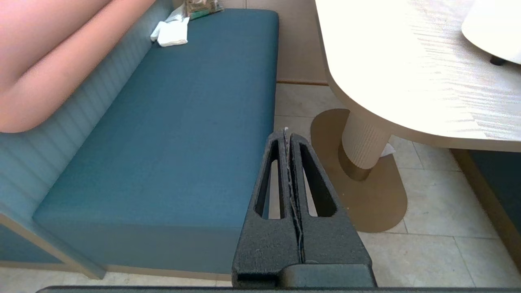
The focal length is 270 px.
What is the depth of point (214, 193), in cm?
59.1
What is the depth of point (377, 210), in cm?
109.3
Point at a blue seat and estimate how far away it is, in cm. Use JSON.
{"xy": [183, 122], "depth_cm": 74.8}
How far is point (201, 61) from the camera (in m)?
0.97
